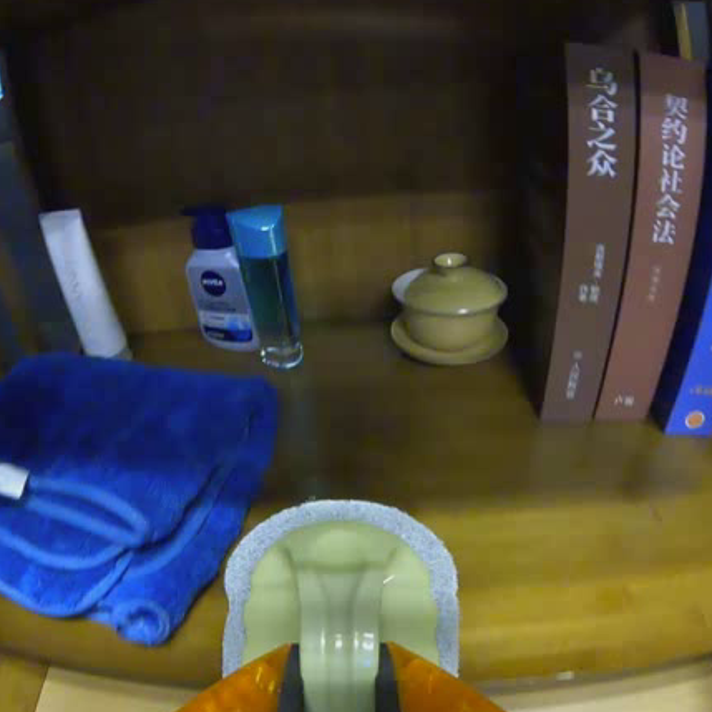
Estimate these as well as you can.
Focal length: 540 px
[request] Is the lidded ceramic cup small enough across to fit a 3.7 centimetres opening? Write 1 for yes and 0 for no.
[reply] 0
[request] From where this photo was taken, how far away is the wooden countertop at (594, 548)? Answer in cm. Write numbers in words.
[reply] twenty-five centimetres
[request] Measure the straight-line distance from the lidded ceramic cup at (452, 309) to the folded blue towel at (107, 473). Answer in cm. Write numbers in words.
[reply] twenty-five centimetres
